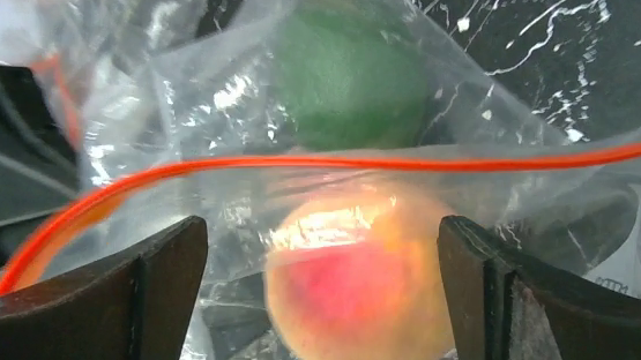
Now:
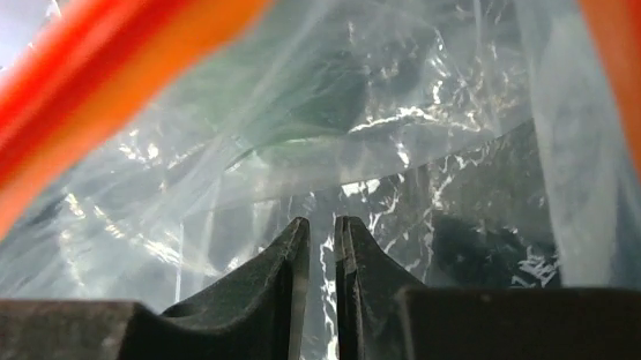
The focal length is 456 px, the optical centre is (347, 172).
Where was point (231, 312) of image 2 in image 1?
on the gripper
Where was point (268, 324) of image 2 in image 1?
on the gripper
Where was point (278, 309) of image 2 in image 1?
on the gripper
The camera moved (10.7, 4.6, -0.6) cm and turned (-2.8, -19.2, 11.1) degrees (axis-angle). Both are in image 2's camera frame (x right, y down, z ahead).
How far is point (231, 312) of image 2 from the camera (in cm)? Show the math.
Same point in image 1: it moves with the camera, so can't triangulate
Estimated depth ~ 7.0 cm
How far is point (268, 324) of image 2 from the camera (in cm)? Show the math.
Same point in image 1: it moves with the camera, so can't triangulate
Estimated depth ~ 8.0 cm
